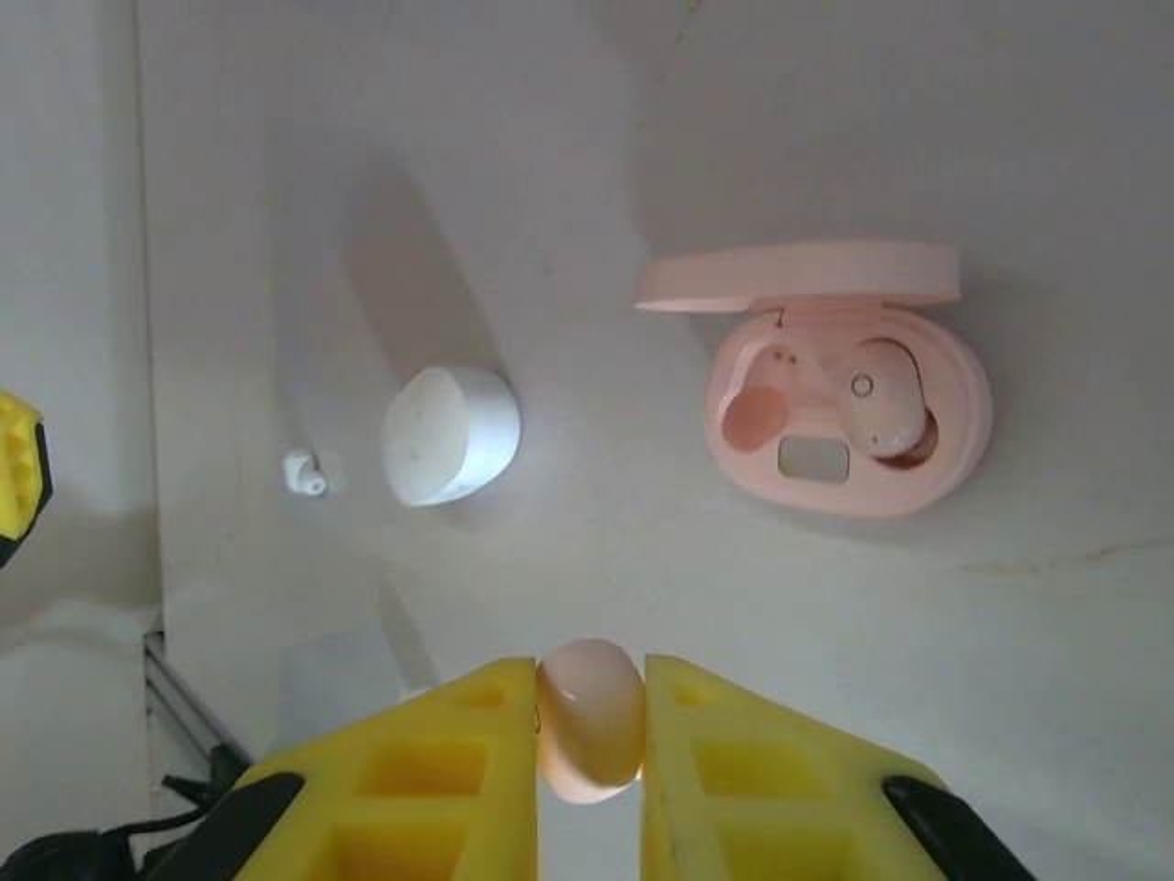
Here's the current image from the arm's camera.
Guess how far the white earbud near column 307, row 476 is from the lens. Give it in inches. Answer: 13.9 inches
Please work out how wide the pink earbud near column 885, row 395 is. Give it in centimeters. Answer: 1.4 centimeters
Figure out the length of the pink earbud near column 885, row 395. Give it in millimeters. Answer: 22 millimeters
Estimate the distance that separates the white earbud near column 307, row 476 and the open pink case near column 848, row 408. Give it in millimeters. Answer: 286 millimeters
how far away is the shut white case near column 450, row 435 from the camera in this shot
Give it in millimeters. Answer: 227 millimeters
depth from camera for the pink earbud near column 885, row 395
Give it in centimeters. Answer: 13.1 centimeters
